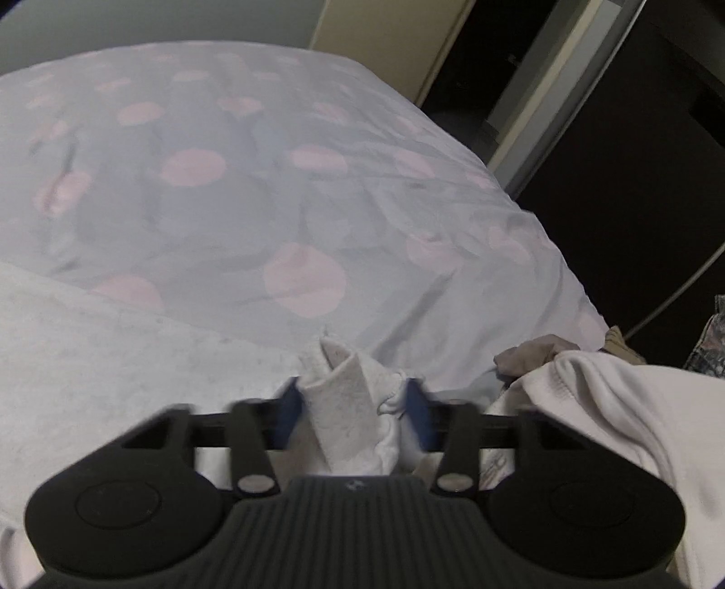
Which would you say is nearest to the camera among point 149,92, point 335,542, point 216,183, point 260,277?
point 335,542

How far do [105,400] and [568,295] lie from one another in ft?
1.731

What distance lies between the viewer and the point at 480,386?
267 millimetres

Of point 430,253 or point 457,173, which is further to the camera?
point 457,173

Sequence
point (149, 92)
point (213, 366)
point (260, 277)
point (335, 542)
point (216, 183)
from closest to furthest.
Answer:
point (335, 542)
point (213, 366)
point (260, 277)
point (216, 183)
point (149, 92)

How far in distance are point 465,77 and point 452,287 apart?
299.6 centimetres

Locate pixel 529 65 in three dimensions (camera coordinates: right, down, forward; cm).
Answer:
(158.9, -216.1, 222.3)

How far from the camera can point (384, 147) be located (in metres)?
0.488

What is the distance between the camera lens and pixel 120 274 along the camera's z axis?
228mm

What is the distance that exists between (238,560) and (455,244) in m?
0.392

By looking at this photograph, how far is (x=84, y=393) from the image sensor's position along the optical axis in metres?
0.169

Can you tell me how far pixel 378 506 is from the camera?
0.165ft

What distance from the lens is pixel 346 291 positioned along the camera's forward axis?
0.297m

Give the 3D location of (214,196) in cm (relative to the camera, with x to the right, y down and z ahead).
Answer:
(-14.2, -10.7, 31.0)

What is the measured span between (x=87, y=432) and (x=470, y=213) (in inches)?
19.36

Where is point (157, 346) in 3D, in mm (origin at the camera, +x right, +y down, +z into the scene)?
(-140, 31, 210)

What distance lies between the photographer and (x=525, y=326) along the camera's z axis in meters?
0.342

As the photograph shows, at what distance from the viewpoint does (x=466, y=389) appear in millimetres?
267

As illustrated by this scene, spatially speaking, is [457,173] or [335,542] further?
[457,173]

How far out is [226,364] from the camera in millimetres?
223

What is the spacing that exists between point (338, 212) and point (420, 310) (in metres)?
0.137

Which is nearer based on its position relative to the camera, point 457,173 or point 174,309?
point 174,309

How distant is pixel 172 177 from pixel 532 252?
469 mm
